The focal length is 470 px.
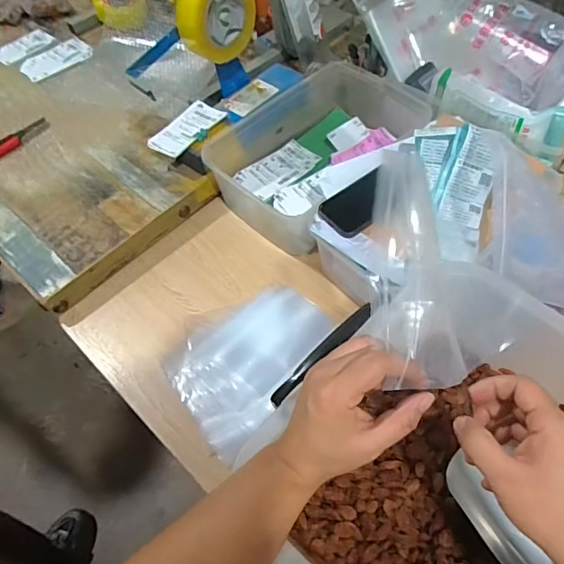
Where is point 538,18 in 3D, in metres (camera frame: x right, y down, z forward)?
(0.432, -0.439, 0.791)

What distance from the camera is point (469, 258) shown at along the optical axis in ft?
1.856

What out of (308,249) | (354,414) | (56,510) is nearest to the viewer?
(354,414)

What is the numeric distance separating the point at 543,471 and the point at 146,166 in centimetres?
79.1

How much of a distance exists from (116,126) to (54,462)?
96.4 centimetres

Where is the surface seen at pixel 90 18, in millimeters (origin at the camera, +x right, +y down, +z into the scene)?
(-431, -597, 1164)

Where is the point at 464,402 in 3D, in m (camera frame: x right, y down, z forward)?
(0.126, 0.083, 0.311)

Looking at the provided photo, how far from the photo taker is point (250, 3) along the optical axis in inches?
30.58

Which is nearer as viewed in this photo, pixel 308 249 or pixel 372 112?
pixel 308 249

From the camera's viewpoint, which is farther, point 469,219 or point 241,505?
point 469,219

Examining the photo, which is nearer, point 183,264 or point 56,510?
point 183,264

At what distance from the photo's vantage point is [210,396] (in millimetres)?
677

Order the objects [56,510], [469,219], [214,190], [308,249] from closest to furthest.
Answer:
[469,219]
[308,249]
[214,190]
[56,510]

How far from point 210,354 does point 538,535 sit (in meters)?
0.527

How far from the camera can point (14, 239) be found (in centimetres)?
81.5

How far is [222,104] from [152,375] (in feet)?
1.619

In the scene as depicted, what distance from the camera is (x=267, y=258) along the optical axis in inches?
31.45

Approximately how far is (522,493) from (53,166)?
2.945ft

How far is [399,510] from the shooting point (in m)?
0.430

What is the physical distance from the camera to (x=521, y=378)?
301mm

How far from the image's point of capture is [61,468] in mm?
1357

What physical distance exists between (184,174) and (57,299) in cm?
29.7

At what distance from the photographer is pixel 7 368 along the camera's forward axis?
1557 millimetres
